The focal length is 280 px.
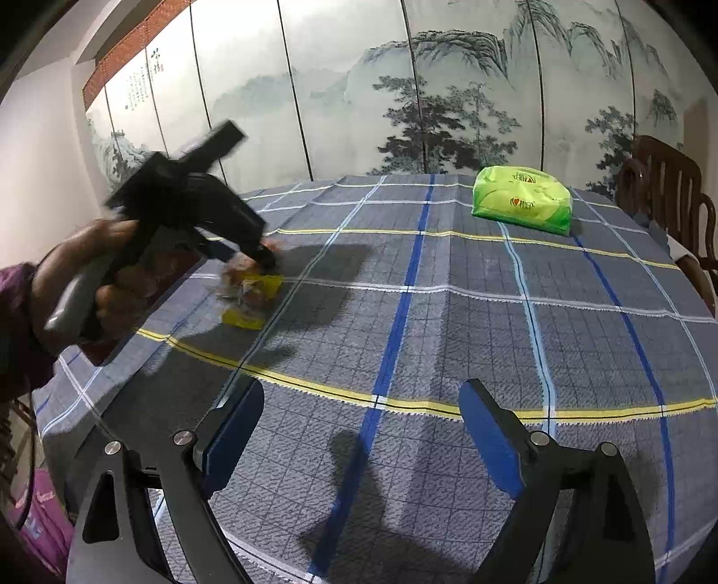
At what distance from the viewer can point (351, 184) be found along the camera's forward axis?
0.53 meters

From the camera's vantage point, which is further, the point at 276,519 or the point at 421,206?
the point at 421,206

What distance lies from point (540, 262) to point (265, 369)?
27.1 centimetres

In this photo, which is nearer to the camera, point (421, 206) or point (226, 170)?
point (421, 206)

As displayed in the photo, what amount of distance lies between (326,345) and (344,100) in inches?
41.19

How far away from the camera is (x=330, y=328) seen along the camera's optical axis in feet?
0.68

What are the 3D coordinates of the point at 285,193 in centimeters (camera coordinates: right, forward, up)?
(-16.7, 56.3, 24.5)

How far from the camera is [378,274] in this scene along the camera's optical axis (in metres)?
0.26

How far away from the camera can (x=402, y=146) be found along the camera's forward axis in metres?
0.92

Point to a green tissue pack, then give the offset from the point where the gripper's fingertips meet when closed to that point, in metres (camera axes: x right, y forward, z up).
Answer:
(523, 205), offset (0.197, 0.150, 0.157)

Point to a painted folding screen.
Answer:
(404, 90)

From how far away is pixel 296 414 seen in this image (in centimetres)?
15.4

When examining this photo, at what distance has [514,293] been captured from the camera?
0.21 m

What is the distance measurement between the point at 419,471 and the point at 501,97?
1.13 metres

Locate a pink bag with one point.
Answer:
(41, 517)

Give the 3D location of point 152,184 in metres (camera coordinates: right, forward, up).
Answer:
(-0.134, 0.128, 0.077)

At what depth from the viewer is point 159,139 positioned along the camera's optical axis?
1135mm

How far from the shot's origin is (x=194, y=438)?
6.4cm

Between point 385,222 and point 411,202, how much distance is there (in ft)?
0.26

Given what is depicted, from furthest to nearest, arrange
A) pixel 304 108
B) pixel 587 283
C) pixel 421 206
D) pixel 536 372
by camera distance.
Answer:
pixel 304 108, pixel 421 206, pixel 587 283, pixel 536 372
